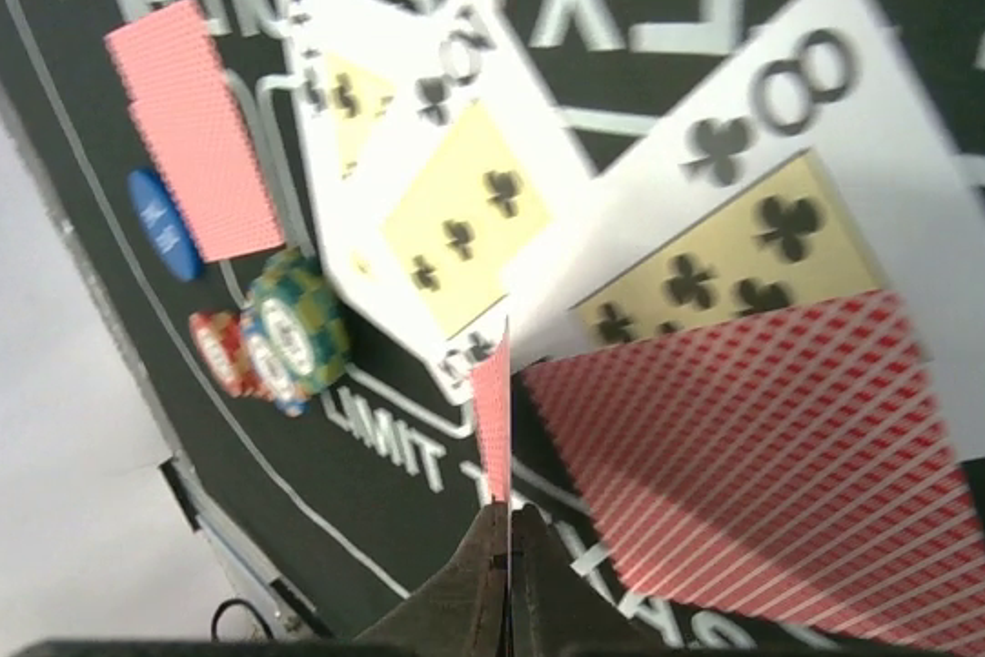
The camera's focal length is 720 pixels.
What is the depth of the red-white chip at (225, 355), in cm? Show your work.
Real span ≈ 3.7 cm
Edges: (209, 314), (241, 395)
Span in pixels = √((241 - 209)² + (395 - 314)²) = 87 px
Depth = focal length × real span / span in pixels = 720 × 3.7 / 87 = 30.6 cm
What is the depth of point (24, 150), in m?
0.47
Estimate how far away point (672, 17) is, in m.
0.10
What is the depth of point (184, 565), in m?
0.77
